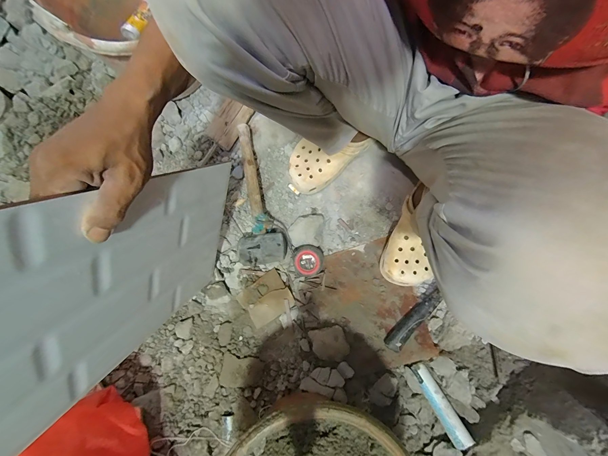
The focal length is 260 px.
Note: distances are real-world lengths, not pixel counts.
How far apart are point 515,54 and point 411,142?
162mm

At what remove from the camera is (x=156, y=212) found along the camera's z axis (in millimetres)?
302

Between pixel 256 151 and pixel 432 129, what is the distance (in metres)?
0.39

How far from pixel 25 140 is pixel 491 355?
1073mm

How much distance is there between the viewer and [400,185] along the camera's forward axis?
1.838 ft

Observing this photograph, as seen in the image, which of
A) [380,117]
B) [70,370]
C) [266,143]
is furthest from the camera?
[266,143]

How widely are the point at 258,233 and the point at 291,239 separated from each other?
0.07 meters

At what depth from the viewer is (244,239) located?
0.52 m

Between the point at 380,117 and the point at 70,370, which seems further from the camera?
the point at 380,117

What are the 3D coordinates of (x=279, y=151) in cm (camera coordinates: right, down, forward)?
(-5.7, -17.5, 59.5)

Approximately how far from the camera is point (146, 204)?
28.5 centimetres

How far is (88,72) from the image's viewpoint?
64.3 centimetres

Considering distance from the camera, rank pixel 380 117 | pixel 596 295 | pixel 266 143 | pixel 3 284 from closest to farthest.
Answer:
1. pixel 596 295
2. pixel 3 284
3. pixel 380 117
4. pixel 266 143

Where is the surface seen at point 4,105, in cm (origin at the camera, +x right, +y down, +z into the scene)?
(-70.4, -28.8, 60.8)

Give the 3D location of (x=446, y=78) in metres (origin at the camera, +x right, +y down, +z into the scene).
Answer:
(0.165, -0.173, 0.299)

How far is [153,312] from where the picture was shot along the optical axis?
0.37 m

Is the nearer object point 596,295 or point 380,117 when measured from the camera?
point 596,295

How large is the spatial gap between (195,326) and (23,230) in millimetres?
402

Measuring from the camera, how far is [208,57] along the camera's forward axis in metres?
0.20

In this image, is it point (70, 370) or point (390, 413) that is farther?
point (390, 413)

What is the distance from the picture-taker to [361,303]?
0.53m

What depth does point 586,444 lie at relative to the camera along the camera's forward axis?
0.33m

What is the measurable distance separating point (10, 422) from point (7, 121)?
0.69 meters
